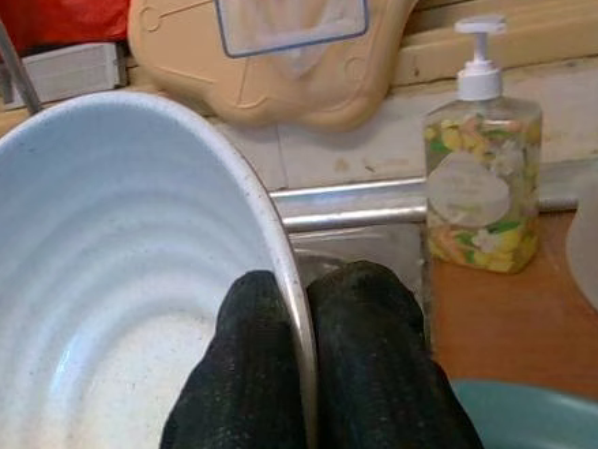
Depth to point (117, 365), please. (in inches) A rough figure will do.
Depth: 7 inches.

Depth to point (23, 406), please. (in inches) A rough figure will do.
Depth: 7 inches.

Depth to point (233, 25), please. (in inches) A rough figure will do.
Depth: 18 inches.

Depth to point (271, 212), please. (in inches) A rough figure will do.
Depth: 3 inches.

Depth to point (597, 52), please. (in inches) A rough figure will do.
Depth: 18 inches.

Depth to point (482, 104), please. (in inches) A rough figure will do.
Depth: 15 inches.

